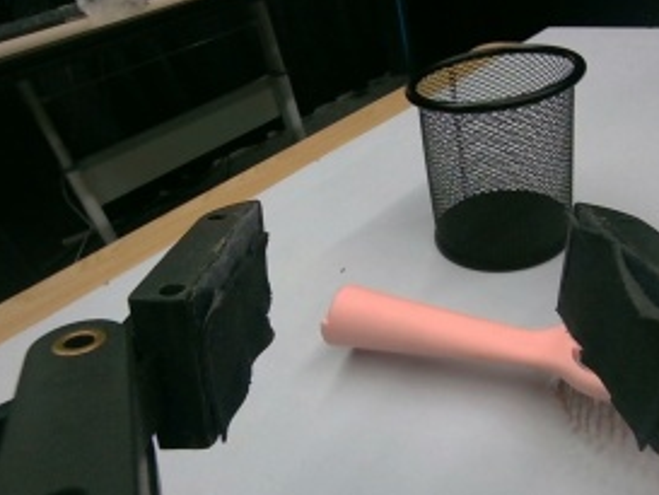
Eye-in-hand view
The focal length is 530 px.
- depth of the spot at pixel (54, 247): 168.2 cm
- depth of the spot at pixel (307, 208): 40.8 cm
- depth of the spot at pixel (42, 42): 106.4 cm
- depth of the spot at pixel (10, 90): 146.3 cm
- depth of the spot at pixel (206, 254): 8.7 cm
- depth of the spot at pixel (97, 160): 165.4 cm
